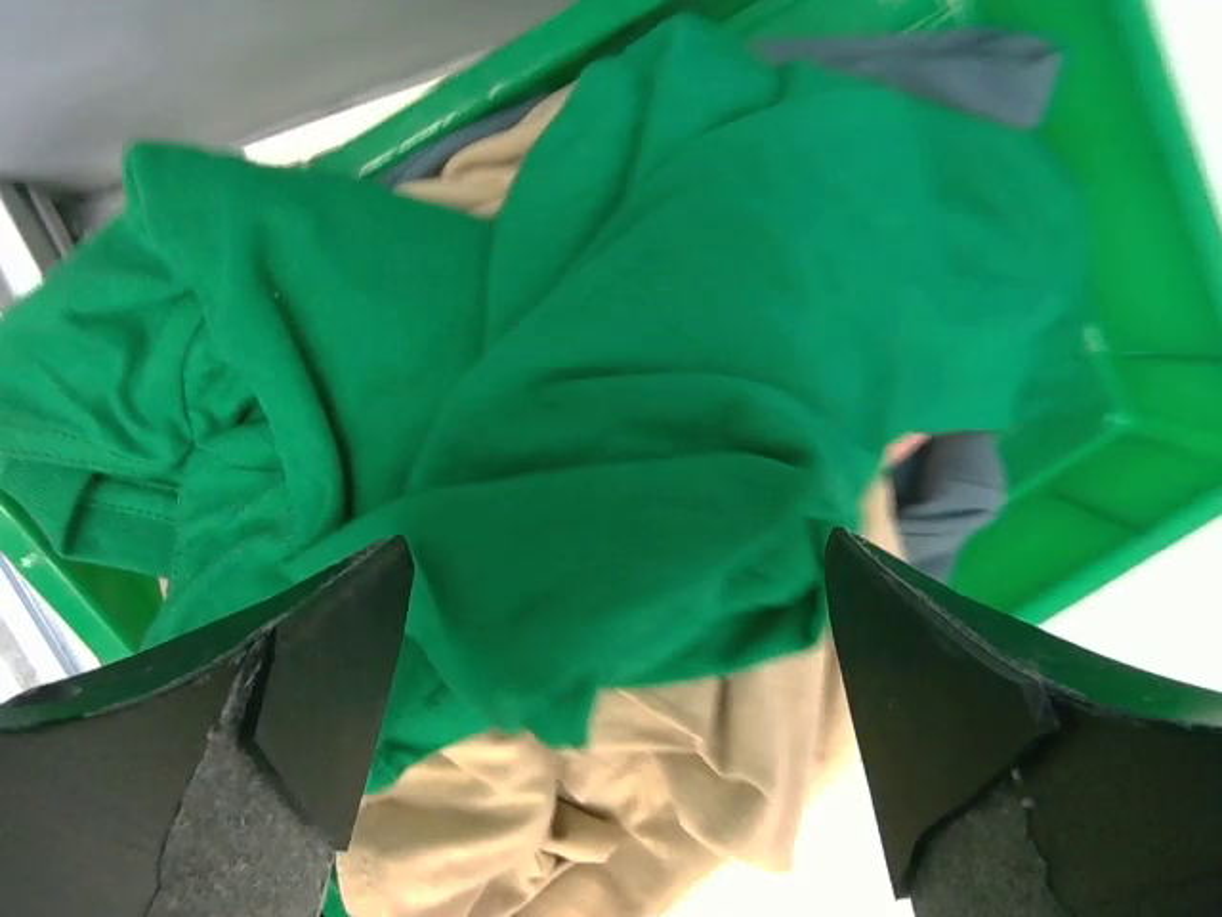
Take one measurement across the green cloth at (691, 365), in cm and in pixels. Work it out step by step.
Actual size ≈ 32.4 cm
Edges: (37, 522), (1075, 274)
Apparent size = √((1075 − 37)² + (522 − 274)²) = 1067 px
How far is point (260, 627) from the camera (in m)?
0.096
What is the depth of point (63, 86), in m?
0.204
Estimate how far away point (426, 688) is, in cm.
18.3
